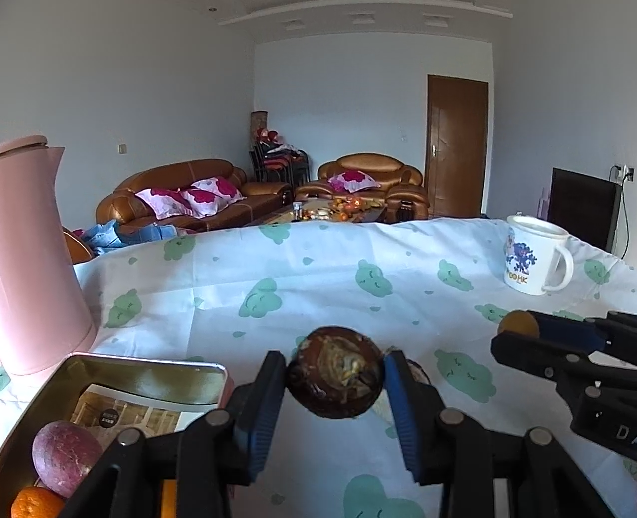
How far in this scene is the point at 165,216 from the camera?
2076mm

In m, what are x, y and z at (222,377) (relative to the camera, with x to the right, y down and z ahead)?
(-0.062, 0.074, 0.178)

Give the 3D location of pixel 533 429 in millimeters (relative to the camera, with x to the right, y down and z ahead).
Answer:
(59, 46, 58)

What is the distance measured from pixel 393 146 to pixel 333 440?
169.72 inches

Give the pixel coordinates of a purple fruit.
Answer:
[66,457]

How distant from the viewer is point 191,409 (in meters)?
0.192

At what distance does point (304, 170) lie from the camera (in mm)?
4234

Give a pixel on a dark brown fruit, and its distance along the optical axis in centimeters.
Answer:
[335, 372], 10.7 centimeters

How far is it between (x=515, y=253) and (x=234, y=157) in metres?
4.171

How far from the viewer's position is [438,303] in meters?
0.341

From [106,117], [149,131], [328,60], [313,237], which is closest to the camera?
[313,237]

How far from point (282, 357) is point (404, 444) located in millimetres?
57

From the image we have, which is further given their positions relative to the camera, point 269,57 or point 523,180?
point 269,57

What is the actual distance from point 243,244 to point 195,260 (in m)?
0.066

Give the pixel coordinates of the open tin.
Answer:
(93,374)

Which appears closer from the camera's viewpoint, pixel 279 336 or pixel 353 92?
pixel 279 336

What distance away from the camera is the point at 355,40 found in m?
3.607

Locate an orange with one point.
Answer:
(34, 514)

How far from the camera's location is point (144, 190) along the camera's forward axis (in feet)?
7.205

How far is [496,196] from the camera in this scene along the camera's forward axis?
351.3 centimetres

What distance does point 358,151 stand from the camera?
163.10 inches
